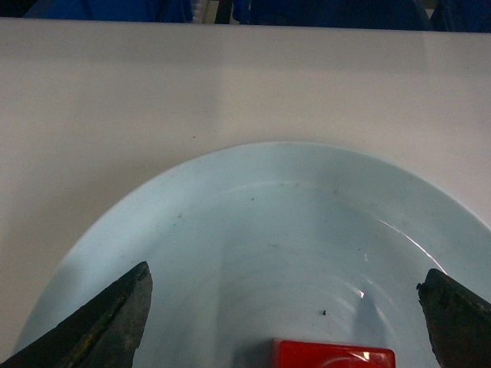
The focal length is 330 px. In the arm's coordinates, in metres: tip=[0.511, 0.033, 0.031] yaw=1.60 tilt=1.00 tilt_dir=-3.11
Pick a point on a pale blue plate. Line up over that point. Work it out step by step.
Pale blue plate: pixel (236, 234)
Going straight down, the gripper lands at: (280, 292)
Error right in the picture ≈ -0.017 m
Error up in the picture ≈ 0.023 m
Picture right, in the arm's axes = (cos(yaw), sin(yaw)) = (cos(1.60), sin(1.60)) = (-0.029, 1.000)
Picture up, in the arm's axes = (-sin(yaw), cos(yaw)) = (-1.000, -0.029)
Move = error right × picture right + error up × picture up = -0.017 × (-0.029, 1.000) + 0.023 × (-1.000, -0.029) = (-0.023, -0.018) m
Target = tip + move = (0.511, 0.033) + (-0.023, -0.018) = (0.488, 0.015) m
Distance to move = √((-0.023)² + (-0.018)²) = 0.029 m
Already lined up (within 0.02 m)? 0.029 ≥ 0.02, so no
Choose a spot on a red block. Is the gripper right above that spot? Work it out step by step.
Red block: pixel (336, 366)
Going straight down, the gripper lands at: (280, 292)
Error right in the picture ≈ 0.015 m
Error up in the picture ≈ -0.026 m
Picture right, in the arm's axes = (cos(yaw), sin(yaw)) = (cos(1.60), sin(1.60)) = (-0.029, 1.000)
Picture up, in the arm's axes = (-sin(yaw), cos(yaw)) = (-1.000, -0.029)
Move = error right × picture right + error up × picture up = 0.015 × (-0.029, 1.000) + (-0.026) × (-1.000, -0.029) = (0.026, 0.016) m
Target = tip + move = (0.511, 0.033) + (0.026, 0.016) = (0.537, 0.049) m
Distance to move = √(0.026² + 0.016²) = 0.031 m
Lined up (within 0.02 m)? 0.031 ≥ 0.02, so no
